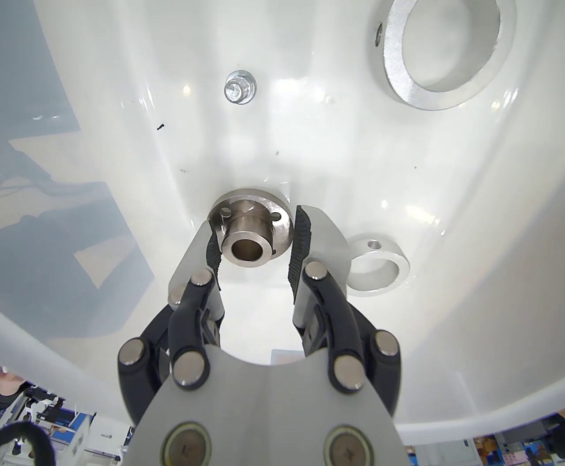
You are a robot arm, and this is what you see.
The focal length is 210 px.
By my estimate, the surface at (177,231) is 14.9 cm from the camera.
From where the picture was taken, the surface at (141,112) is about 10.1 cm away.
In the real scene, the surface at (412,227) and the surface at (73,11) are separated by 20.4 cm, point to point.
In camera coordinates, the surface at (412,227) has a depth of 13.5 cm.
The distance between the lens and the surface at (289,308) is 20.4 cm.
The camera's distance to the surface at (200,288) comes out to 8.3 cm.
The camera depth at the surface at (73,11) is 7.5 cm.
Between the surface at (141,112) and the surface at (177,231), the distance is 7.6 cm.
